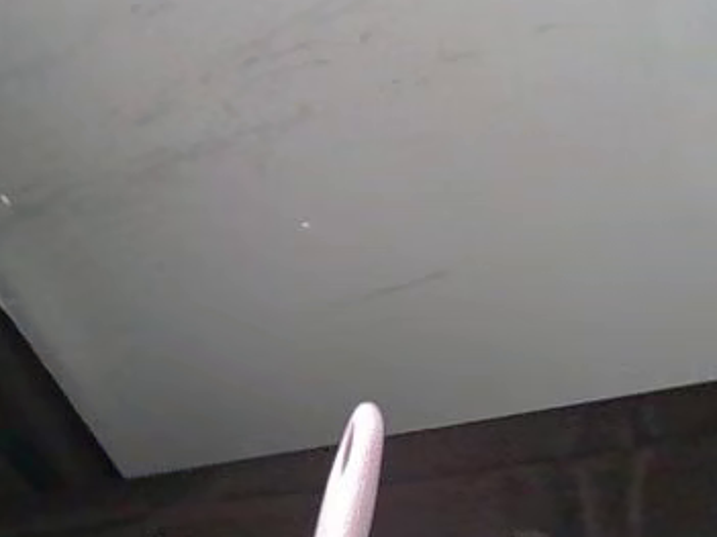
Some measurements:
> Estimate how far from the lens the spot at (526,482) is. Reply in plain English.
Depth: 39.2 cm.
> What depth does the camera see the spot at (619,450) at? Reply in plain English.
About 38.4 cm.
> Depth reading at the spot at (350,260)? Reply in plain English.
It's roughly 78.9 cm from the lens.
> From the camera, how far is the spot at (52,456)? Reply in plain English.
It's roughly 96.2 cm from the lens.
> For this photo, is the spot at (448,454) or the spot at (297,372) closer to the camera? Reply in plain English.
Going with the spot at (448,454).
> What's the depth to the spot at (360,391)? Reply in plain English.
About 86.7 cm.
